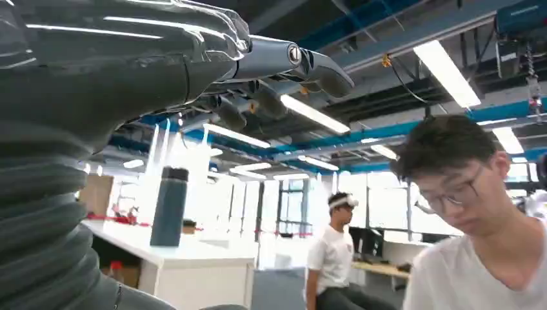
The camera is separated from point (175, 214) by 68 centimetres.
